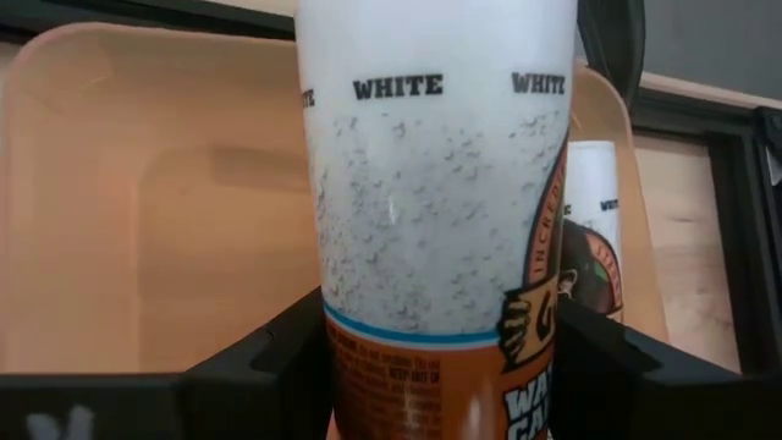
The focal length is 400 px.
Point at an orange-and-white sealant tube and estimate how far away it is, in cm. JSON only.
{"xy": [428, 183], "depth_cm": 6.1}
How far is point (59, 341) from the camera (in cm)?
13.8
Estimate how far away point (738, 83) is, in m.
0.26
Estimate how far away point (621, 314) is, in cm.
11.7
